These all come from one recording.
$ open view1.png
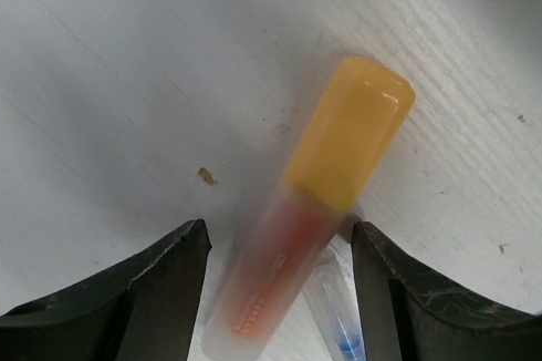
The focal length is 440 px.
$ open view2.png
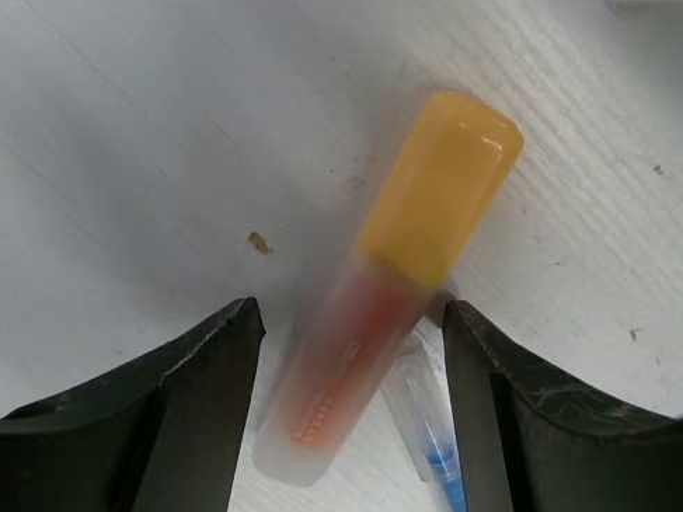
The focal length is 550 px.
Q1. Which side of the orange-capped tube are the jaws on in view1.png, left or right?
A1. Left.

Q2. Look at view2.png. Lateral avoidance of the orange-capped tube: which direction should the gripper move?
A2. Left.

